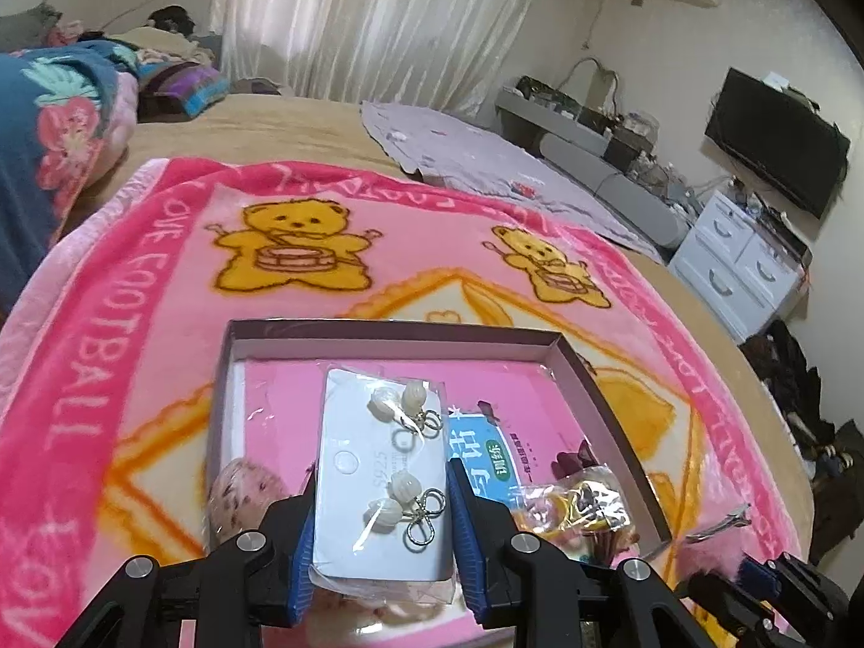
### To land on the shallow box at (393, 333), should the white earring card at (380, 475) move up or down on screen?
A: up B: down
A: up

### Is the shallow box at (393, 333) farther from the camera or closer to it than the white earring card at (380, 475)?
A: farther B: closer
A: farther

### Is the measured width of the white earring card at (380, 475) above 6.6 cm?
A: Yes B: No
B: No

